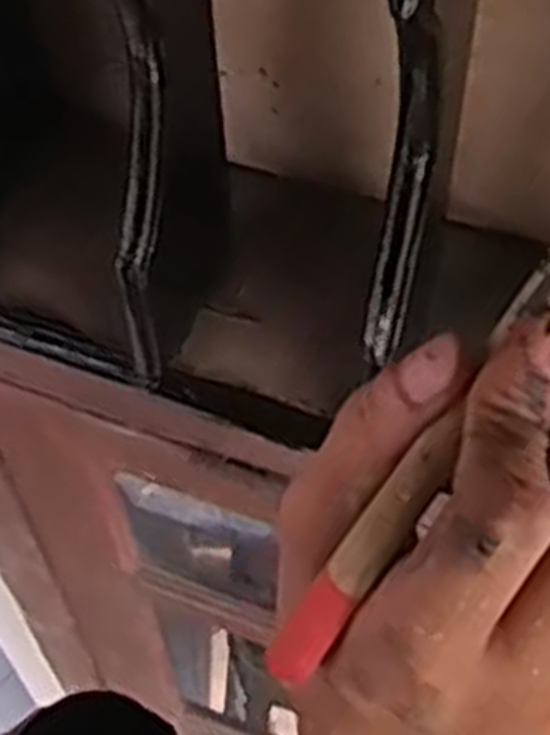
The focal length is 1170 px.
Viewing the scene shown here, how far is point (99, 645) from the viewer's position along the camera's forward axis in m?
0.926

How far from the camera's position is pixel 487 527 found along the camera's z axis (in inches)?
8.57

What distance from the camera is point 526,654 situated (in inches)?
9.27

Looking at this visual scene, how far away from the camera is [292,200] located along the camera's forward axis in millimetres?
590

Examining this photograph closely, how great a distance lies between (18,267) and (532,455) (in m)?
0.369

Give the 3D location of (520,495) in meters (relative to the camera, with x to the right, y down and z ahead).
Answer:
(0.044, 0.022, 0.218)

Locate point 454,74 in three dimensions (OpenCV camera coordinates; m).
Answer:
(0.063, -0.103, 0.401)

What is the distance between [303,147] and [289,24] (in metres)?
0.086

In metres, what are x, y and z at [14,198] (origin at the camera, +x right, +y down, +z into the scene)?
(-0.122, -0.079, 0.538)

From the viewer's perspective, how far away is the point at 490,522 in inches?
8.56

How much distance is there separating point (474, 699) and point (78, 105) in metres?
0.368

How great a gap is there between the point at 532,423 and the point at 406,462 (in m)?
0.028

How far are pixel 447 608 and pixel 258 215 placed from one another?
1.285 feet

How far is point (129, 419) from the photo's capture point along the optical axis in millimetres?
553

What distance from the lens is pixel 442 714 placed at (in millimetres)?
240

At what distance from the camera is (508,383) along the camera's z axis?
0.761 feet

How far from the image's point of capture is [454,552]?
0.223 meters
